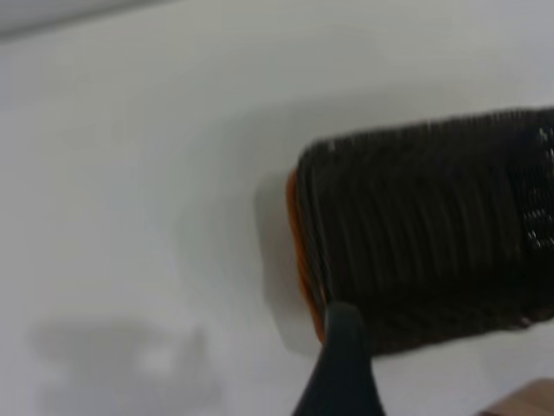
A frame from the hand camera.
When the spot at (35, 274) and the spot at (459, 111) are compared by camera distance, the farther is the spot at (459, 111).
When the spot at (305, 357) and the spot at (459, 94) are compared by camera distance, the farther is the spot at (459, 94).
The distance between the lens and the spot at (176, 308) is 54.3 cm.
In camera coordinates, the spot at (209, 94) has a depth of 60.5 cm.
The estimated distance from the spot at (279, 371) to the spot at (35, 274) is 26.1 cm.
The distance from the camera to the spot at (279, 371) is 55.4 cm.
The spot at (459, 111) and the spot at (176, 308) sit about 41.5 cm from each other.
